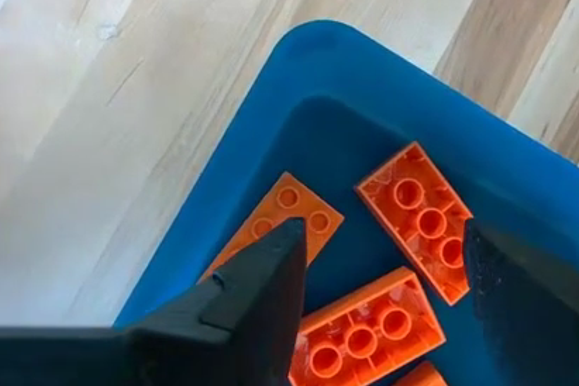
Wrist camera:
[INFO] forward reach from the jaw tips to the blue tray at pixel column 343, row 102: 0.11 m.
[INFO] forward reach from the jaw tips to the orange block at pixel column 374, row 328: 0.06 m.
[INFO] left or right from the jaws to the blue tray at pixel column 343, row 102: Left.
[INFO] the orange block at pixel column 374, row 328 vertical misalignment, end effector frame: 0.08 m down.
